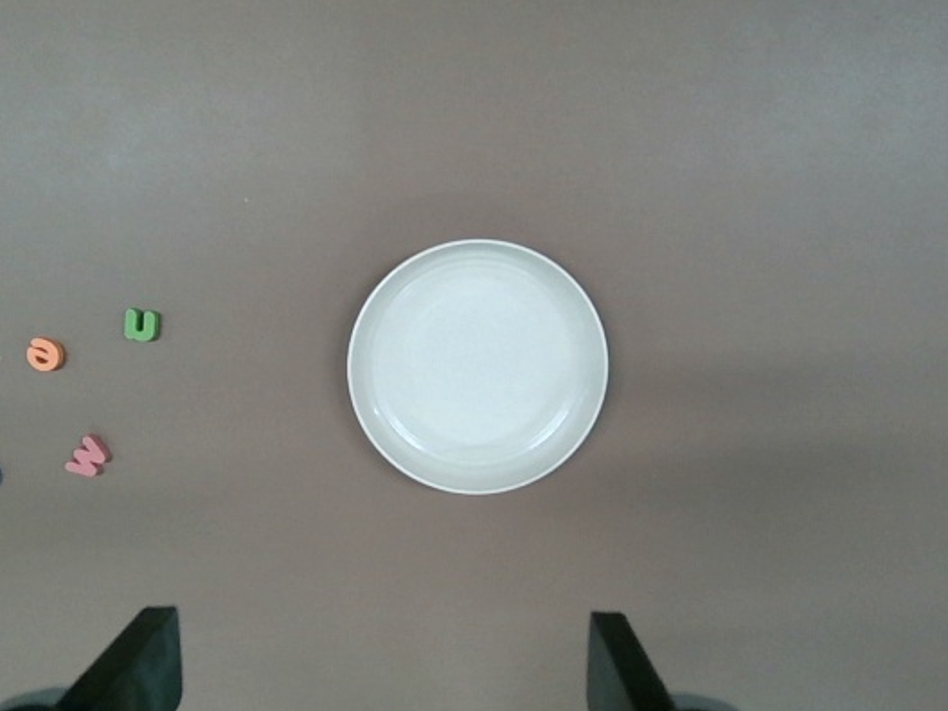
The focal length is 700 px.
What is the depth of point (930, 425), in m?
0.559
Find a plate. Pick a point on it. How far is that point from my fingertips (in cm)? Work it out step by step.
Where the fingertips would meet: at (390, 627), depth ≈ 16.4 cm
Plate: at (477, 351), depth ≈ 54.6 cm
Forward = object depth - fingertip depth = 54.6 - 16.4 = 38.2 cm
Right of the fingertips ≈ 4.3 cm
Down from the fingertips ≈ -7.7 cm
Total distance = √(forward² + right² + down²) = √(38.2² + 4.3² + (-7.7)²) = 39.2 cm
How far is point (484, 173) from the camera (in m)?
0.522
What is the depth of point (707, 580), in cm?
59.1
